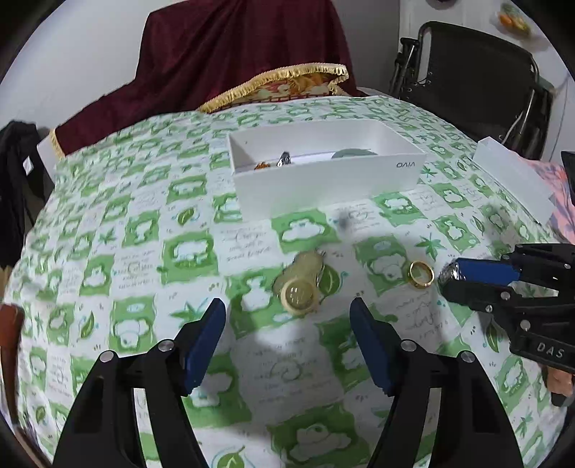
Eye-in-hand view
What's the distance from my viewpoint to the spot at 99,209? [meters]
Somewhere near 0.198 meters.
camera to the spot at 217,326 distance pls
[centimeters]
About 10.1 centimeters from the camera.
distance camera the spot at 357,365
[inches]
Maybe 4.1 inches.
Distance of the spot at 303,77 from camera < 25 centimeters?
Nope.
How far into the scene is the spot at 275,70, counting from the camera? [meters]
That's 0.364 meters.
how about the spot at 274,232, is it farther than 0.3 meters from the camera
Nope.
